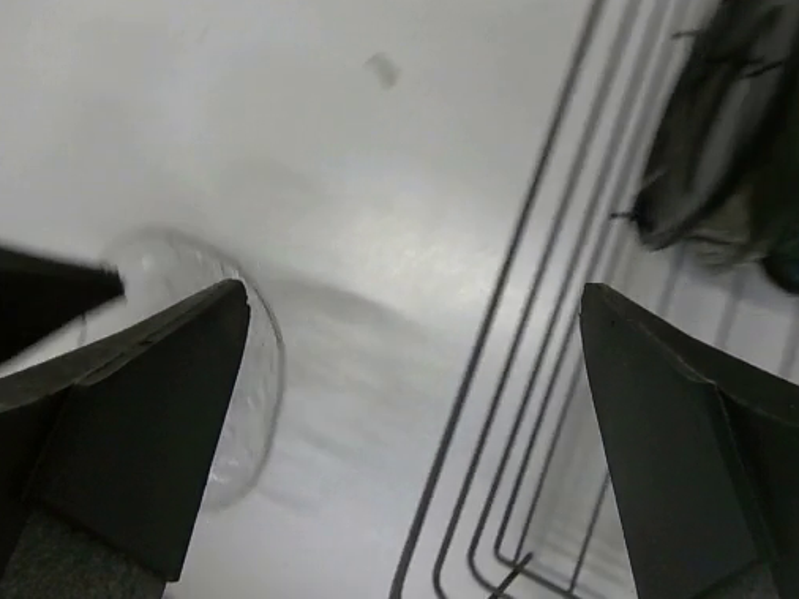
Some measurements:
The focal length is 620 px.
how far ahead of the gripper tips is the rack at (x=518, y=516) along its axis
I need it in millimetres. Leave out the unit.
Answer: 11
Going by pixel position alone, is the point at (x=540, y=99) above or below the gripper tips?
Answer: above
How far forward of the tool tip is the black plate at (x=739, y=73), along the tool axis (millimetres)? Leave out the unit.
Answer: 129
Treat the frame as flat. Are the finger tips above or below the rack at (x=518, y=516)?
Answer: above
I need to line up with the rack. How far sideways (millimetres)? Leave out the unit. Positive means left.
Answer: -51
